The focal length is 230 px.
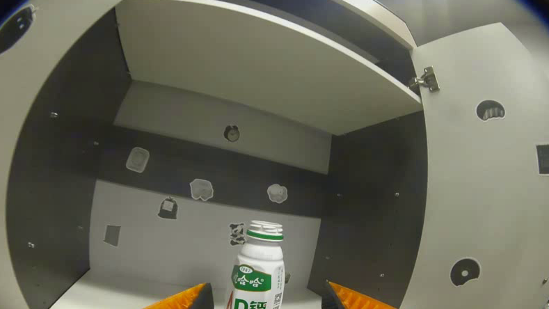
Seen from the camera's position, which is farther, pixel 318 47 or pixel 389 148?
pixel 389 148

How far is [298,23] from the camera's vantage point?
1.233ft

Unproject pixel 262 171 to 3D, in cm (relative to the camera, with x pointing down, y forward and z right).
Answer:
(3.9, 45.2, -2.4)

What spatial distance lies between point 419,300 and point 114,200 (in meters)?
0.536

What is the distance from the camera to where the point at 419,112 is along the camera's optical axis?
1.083 feet

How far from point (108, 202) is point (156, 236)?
0.395ft

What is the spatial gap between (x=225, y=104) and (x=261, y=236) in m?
0.333

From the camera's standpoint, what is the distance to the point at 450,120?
259 millimetres

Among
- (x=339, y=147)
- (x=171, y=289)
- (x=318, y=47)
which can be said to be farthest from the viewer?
(x=339, y=147)

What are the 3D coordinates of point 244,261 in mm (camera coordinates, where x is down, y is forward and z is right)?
(113, 185, -28)

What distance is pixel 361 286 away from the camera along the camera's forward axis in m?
0.315

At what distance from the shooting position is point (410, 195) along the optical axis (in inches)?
11.87

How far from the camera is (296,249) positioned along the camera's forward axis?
458 millimetres

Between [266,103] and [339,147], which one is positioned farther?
[339,147]

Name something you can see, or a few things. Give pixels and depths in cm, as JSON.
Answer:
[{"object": "cabinet", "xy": [216, 155], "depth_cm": 41.8}, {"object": "bottle", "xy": [252, 295], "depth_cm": 17.1}]

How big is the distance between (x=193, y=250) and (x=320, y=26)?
1.841 feet

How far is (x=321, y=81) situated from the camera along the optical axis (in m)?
0.333

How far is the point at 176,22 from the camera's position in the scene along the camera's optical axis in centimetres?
22.2
